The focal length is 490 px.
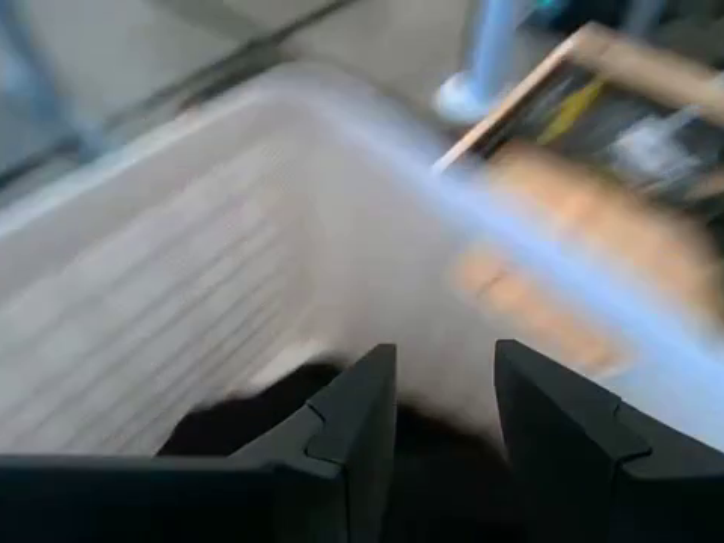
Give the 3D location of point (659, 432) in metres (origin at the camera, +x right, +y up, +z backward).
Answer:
(0.039, -0.021, -0.060)

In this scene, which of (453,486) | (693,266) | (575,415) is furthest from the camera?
(693,266)

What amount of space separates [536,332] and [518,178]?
362 mm

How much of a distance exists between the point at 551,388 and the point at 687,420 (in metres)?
0.158

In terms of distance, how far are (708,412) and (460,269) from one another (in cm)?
11.7

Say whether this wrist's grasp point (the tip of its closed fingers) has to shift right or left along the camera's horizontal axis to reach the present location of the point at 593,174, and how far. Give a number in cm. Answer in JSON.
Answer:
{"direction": "right", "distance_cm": 24.8}

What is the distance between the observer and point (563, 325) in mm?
207

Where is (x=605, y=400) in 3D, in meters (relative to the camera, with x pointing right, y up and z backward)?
(0.037, -0.019, -0.071)

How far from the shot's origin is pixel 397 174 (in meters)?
0.225

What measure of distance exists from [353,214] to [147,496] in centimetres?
22.9

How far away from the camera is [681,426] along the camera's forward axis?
0.629 feet

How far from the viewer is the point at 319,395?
75mm

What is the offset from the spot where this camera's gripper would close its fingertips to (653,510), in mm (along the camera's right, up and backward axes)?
(12, -4, 61)

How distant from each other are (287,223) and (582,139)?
1.390 ft

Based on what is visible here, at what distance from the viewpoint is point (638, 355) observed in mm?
188

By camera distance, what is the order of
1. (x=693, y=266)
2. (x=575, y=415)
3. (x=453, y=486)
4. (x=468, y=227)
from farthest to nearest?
1. (x=693, y=266)
2. (x=453, y=486)
3. (x=468, y=227)
4. (x=575, y=415)

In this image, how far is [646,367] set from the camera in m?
0.189

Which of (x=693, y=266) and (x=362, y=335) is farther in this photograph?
(x=693, y=266)

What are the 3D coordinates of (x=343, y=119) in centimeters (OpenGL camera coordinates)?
(-0.8, 6.9, -22.4)

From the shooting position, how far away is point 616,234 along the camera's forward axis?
0.498m

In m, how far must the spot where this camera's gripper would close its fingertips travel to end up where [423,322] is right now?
0.175

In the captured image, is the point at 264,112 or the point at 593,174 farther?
the point at 593,174

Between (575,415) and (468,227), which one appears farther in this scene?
(468,227)

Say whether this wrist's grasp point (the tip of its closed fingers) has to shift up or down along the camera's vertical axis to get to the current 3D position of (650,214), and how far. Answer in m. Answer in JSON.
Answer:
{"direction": "up", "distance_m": 0.083}

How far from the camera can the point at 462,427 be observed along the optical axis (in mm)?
329

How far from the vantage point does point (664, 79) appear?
25.60 inches

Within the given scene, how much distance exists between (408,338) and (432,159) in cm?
12.7
